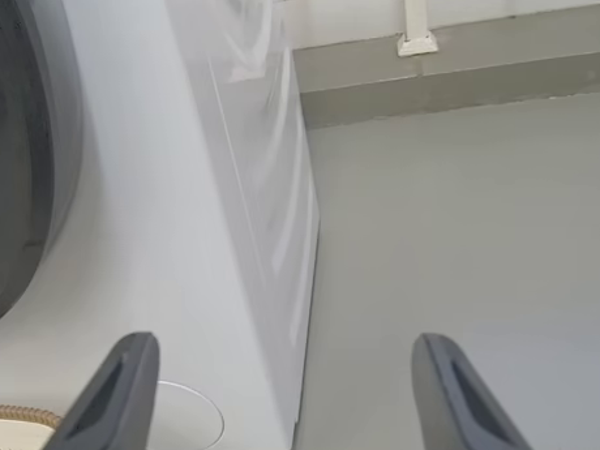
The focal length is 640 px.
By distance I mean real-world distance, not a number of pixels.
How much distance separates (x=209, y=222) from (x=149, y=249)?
0.165 ft

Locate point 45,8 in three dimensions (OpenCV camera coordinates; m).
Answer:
(-0.128, -0.109, 0.321)

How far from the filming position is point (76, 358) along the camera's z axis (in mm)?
501

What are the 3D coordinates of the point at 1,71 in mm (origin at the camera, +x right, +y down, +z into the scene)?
(-150, -77, 318)

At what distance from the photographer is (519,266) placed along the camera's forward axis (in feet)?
2.43

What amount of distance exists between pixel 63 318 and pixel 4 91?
0.680 feet

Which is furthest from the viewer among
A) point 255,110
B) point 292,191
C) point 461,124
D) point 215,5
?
point 461,124

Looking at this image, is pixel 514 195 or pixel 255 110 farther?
pixel 514 195

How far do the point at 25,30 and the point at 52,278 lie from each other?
0.20 m

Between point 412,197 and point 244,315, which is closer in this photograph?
point 244,315

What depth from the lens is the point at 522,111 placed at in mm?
1064

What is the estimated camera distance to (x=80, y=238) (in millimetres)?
432

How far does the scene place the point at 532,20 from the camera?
46.98 inches

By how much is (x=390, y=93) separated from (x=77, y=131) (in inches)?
30.74

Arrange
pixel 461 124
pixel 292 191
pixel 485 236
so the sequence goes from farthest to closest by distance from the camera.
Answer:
pixel 461 124, pixel 485 236, pixel 292 191

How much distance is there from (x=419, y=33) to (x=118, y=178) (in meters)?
0.83

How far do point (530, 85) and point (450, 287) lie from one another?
0.50 meters

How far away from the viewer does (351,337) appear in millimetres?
687

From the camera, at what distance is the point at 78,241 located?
43.3 centimetres

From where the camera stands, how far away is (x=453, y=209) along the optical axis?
2.827 feet

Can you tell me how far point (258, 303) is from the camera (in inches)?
18.86

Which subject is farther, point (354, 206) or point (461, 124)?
point (461, 124)

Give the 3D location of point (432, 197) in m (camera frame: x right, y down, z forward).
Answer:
(0.181, -0.036, 0.892)
